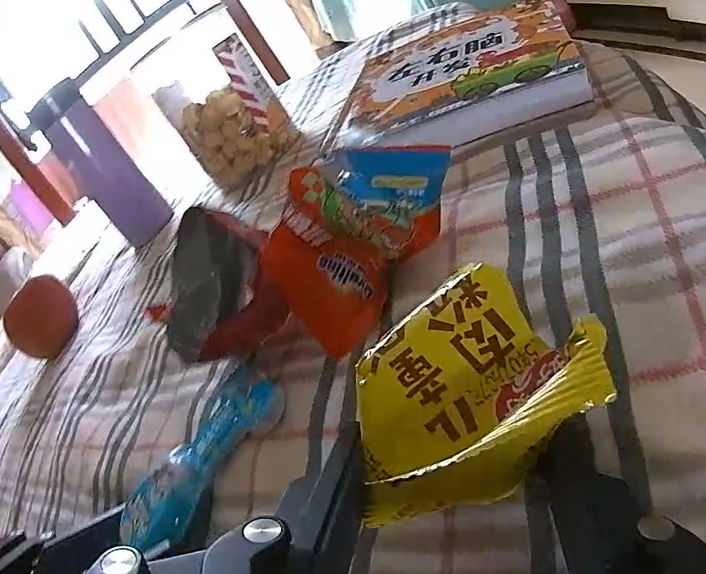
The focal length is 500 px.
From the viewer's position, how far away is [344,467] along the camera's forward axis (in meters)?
0.10

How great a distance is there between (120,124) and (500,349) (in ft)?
12.93

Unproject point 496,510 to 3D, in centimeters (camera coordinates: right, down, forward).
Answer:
(3.6, 5.9, 11.8)

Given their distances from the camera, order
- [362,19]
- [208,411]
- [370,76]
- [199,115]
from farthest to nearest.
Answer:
[362,19], [199,115], [370,76], [208,411]

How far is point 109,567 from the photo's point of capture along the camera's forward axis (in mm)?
68

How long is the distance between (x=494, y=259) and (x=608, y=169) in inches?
2.29

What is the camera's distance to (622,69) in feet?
0.78

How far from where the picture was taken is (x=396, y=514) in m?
0.10

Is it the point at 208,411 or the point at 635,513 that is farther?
the point at 208,411

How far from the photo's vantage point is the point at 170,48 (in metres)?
0.37

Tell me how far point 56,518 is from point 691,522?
1.058 feet

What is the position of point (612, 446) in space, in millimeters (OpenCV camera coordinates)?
(63, 40, 107)

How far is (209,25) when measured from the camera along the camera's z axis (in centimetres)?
36.5

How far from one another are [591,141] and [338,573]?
186mm

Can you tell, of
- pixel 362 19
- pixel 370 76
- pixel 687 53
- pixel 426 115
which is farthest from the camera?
pixel 362 19

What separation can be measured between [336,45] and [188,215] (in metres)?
2.33

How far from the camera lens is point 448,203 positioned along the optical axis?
8.34 inches

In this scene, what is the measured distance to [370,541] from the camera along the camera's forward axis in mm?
133

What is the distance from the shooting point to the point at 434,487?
0.325 ft

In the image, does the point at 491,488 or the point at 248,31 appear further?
the point at 248,31

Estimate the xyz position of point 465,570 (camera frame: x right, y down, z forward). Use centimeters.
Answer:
(2.6, 7.3, 11.2)

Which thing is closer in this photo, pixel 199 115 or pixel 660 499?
pixel 660 499

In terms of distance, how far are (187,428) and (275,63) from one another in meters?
2.54
